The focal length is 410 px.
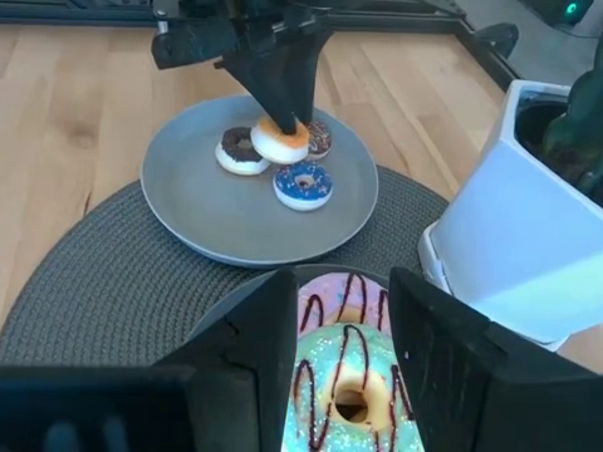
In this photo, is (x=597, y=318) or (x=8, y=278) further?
(x=8, y=278)

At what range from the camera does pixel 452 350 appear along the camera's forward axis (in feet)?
0.223

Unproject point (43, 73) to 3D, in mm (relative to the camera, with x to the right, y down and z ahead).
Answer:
(-270, -160, 425)

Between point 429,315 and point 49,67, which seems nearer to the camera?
point 429,315

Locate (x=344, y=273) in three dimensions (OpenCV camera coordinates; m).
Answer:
(0.030, 0.032, 0.278)

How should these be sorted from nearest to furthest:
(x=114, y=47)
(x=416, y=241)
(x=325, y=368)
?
(x=325, y=368) < (x=416, y=241) < (x=114, y=47)

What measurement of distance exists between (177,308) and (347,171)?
19.4 cm

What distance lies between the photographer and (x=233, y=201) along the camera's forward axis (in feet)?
1.123

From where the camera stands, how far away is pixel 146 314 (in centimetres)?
27.3

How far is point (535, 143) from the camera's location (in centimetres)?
24.6

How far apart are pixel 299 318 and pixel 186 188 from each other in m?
0.160

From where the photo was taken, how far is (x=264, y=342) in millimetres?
66

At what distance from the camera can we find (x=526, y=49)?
112.67 inches

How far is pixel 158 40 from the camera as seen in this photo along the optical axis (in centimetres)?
26.8

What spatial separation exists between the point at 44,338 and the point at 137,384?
27.1 centimetres

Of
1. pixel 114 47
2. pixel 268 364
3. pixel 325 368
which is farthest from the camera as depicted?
pixel 114 47

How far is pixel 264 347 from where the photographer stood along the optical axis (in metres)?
0.065

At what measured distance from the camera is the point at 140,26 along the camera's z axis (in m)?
0.509

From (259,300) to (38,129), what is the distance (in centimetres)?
38.4

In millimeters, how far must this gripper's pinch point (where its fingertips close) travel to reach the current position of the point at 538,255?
157

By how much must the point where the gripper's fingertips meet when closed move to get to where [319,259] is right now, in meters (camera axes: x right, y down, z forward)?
(0.002, 0.007, 0.209)

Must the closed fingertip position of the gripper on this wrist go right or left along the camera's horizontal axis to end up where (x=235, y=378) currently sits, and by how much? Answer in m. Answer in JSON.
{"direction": "left", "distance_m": 0.021}

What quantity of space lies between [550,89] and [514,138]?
0.243 ft

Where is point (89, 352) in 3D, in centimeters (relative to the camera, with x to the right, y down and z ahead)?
(-13.2, 7.9, 25.3)

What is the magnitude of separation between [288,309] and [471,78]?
1.830 ft

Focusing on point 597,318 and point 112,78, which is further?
point 112,78

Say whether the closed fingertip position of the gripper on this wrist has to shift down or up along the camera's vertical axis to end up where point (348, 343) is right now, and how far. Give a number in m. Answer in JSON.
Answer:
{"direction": "down", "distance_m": 0.043}
